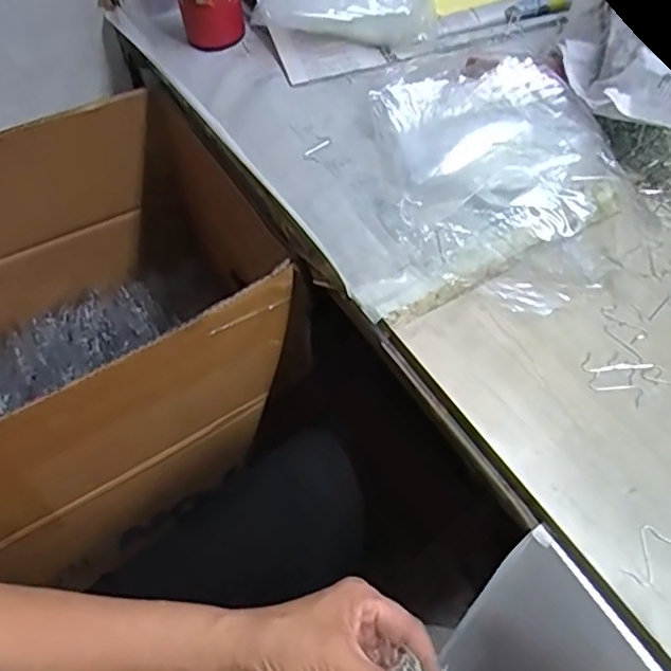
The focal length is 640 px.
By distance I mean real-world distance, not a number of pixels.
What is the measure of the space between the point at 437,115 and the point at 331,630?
1.495ft

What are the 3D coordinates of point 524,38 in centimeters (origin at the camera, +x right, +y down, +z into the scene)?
(21.2, -33.3, 71.5)

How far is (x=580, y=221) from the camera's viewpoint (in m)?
0.532

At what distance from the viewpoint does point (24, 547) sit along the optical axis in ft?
1.888

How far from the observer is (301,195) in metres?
0.565

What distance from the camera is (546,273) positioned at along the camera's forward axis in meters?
0.510

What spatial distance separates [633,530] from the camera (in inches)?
15.03

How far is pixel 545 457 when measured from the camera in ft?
1.362

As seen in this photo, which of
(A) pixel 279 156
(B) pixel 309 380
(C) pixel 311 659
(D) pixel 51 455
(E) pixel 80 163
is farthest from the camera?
(B) pixel 309 380

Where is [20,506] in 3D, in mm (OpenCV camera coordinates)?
(-262, 142, 529)

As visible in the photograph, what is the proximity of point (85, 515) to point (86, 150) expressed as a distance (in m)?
0.405

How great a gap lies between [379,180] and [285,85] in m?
0.184

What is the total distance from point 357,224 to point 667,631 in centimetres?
36.2

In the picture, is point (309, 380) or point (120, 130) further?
point (309, 380)

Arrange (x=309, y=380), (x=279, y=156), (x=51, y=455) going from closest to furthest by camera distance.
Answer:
(x=51, y=455) < (x=279, y=156) < (x=309, y=380)

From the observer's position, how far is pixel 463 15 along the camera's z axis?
2.360 feet

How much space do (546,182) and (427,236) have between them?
0.398ft

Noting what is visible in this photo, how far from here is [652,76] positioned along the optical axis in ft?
1.758

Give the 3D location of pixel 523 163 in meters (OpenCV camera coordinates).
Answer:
(0.166, -0.152, 0.564)

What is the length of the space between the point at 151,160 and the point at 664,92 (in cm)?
63.7

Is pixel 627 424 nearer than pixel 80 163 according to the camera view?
Yes

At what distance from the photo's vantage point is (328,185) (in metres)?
0.572

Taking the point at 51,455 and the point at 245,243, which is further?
the point at 245,243
